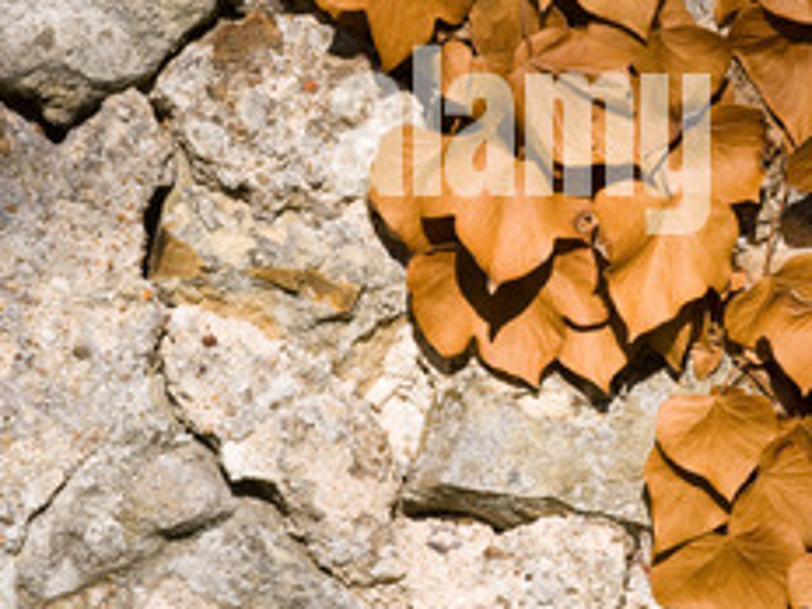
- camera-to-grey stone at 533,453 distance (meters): 0.889
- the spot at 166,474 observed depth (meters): 0.880
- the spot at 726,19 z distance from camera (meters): 0.884
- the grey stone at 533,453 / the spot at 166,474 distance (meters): 0.129
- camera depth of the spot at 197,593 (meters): 0.885
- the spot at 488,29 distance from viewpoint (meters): 0.862
